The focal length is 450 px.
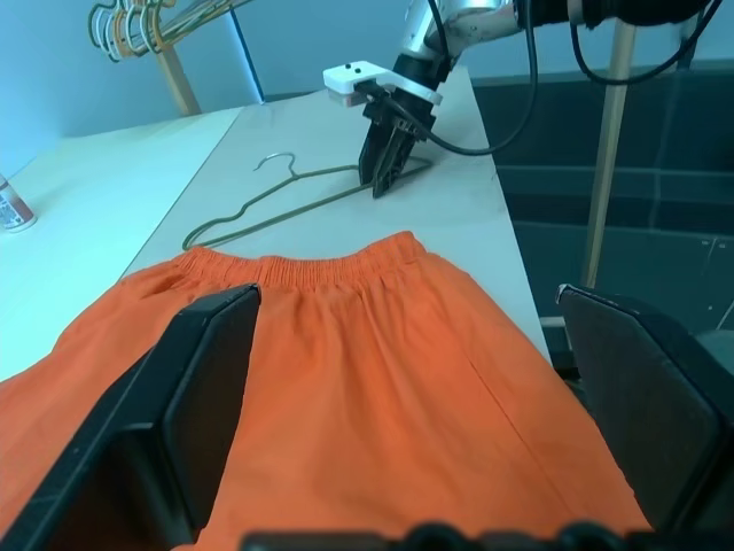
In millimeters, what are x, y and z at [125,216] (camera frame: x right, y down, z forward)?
(-295, -78, 554)

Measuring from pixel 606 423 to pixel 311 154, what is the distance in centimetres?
53.6

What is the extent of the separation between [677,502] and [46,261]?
1.992 feet

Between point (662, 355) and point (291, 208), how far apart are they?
44.0 cm

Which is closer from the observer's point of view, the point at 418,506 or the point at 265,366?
the point at 418,506

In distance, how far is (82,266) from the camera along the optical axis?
0.483m

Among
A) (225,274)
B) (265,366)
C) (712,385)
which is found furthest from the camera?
(225,274)

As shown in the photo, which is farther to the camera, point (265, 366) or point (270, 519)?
point (265, 366)

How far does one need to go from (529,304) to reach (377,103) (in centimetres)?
23.4

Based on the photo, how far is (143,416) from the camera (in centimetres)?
6.1

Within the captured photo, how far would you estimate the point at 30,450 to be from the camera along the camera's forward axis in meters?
0.282

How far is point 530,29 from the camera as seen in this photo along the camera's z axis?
0.373 meters

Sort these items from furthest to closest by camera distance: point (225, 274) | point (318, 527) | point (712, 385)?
point (225, 274) → point (318, 527) → point (712, 385)

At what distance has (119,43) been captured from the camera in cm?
69.1

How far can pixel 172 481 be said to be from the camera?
0.213 ft

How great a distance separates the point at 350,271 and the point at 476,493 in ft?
0.625

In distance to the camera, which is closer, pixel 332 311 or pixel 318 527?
pixel 318 527

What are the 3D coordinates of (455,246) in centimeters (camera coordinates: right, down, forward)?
(7.5, -2.7, 37.6)

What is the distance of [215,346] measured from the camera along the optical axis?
7.5cm

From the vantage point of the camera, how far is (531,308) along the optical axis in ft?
1.006

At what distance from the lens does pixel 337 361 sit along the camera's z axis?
0.934ft

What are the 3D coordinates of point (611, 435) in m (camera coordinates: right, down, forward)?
(0.045, 0.029, 0.083)

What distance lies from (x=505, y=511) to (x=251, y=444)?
0.136 m
